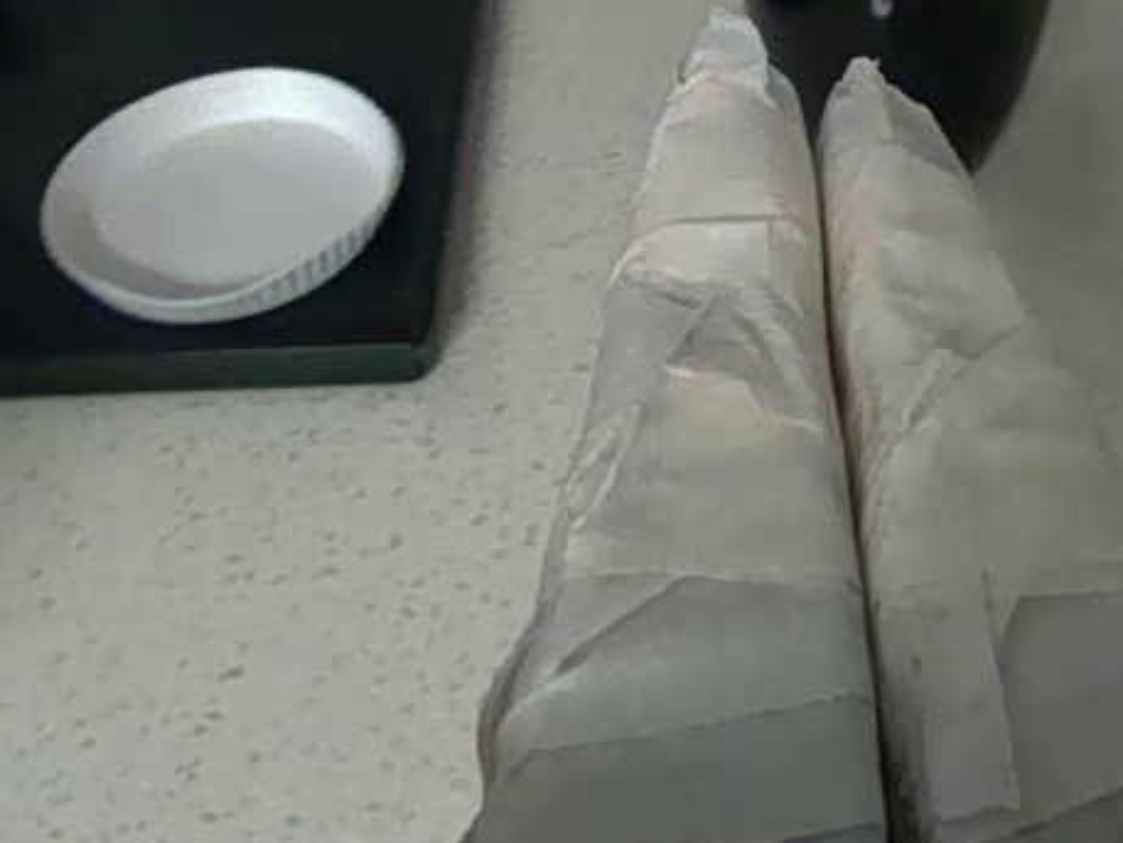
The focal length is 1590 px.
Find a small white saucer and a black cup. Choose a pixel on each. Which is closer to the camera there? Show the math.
Small white saucer: at (224, 190), depth ≈ 44.2 cm
Black cup: at (846, 1), depth ≈ 39.8 cm
Depths: 39.8 < 44.2
Closer to the camera: black cup
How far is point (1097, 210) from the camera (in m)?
0.442
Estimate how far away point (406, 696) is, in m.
0.331
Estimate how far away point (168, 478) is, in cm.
37.2
